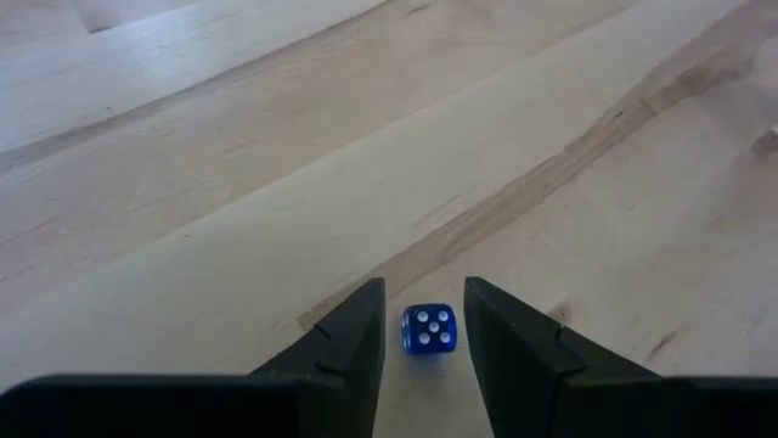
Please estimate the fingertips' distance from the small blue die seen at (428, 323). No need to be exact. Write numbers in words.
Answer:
thirteen millimetres
